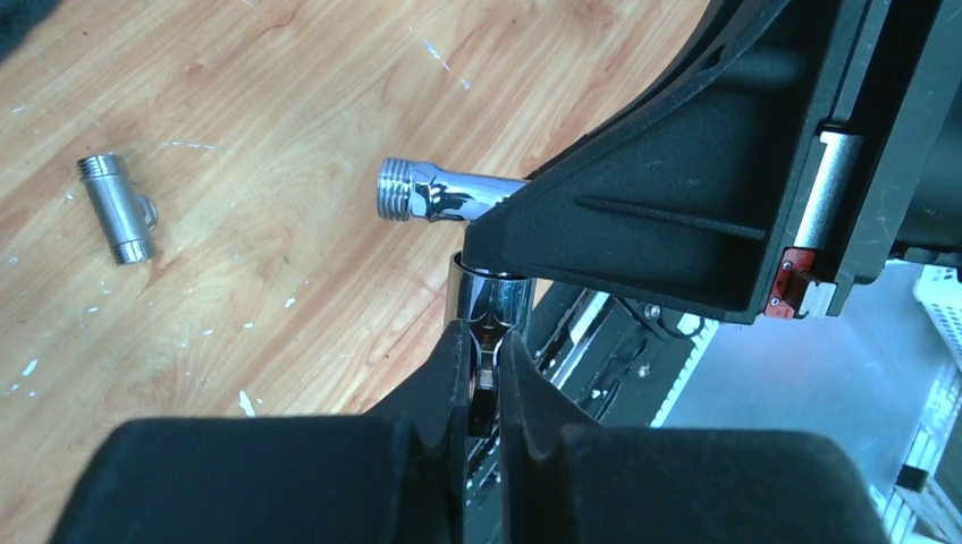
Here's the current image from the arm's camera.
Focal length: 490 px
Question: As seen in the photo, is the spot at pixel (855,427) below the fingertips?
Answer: Yes.

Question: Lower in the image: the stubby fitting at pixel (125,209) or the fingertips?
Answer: The fingertips are lower in the image.

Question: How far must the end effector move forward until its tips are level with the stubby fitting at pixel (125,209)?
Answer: About 9 cm.

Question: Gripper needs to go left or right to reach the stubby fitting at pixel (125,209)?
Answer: Looks like left.

